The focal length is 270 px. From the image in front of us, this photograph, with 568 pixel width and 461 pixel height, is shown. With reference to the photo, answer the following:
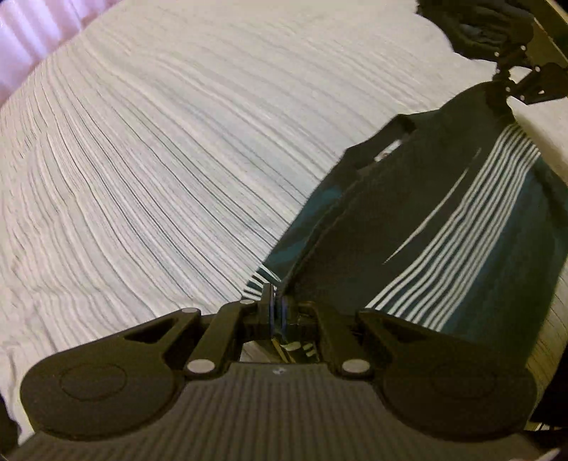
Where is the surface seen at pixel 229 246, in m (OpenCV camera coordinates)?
(-0.048, 0.012, 0.238)

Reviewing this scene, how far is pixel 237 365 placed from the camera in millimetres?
63

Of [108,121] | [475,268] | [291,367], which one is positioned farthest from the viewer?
[108,121]

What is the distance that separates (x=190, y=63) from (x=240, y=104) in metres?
0.15

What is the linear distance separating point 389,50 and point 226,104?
0.938 feet

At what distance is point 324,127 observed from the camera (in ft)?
0.91

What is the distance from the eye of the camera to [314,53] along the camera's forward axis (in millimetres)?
328

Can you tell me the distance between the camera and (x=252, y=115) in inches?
11.27

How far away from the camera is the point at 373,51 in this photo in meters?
0.33

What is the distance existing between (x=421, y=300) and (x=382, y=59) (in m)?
0.35

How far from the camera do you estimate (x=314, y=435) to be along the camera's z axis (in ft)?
0.13

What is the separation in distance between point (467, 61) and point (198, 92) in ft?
1.64

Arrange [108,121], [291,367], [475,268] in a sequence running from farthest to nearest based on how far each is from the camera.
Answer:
[108,121], [475,268], [291,367]

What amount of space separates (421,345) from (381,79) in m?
0.36

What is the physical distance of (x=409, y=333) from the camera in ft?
0.25

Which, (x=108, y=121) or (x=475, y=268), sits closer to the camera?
(x=475, y=268)

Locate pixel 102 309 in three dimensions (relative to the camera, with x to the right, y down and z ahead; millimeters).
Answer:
(-187, 79, 221)

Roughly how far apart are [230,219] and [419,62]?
391 mm

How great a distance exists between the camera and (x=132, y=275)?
0.761ft

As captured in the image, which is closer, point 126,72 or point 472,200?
point 472,200

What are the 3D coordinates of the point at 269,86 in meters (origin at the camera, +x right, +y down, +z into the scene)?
(-0.016, -0.188, 0.303)

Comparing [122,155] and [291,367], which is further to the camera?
[122,155]

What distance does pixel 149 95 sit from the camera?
12.37 inches
